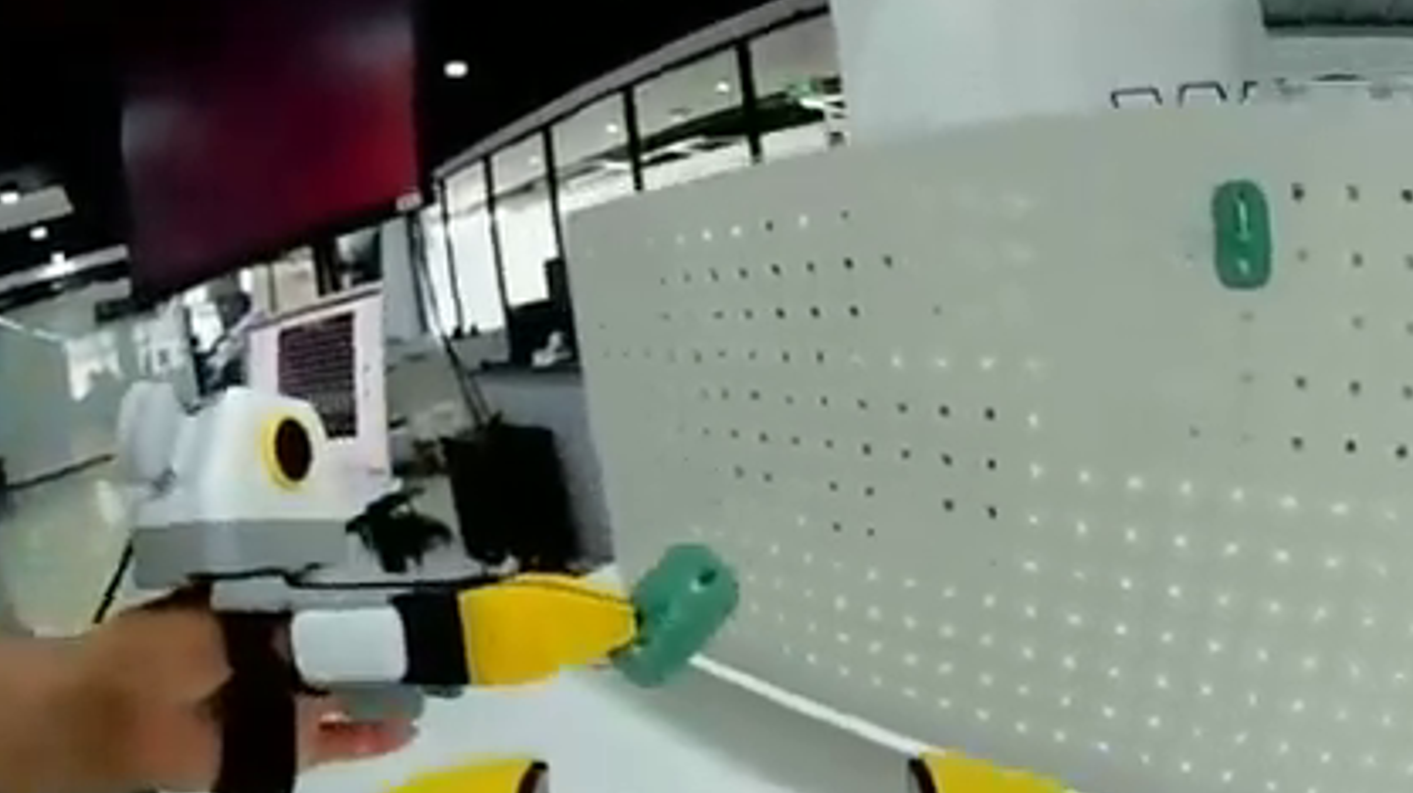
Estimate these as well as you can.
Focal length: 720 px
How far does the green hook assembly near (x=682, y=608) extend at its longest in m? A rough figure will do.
Tip to tip, the green hook assembly near (x=682, y=608) measures about 0.04 m.
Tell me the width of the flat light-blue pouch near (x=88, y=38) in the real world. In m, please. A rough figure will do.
This image doesn't seem to have a flat light-blue pouch in it.
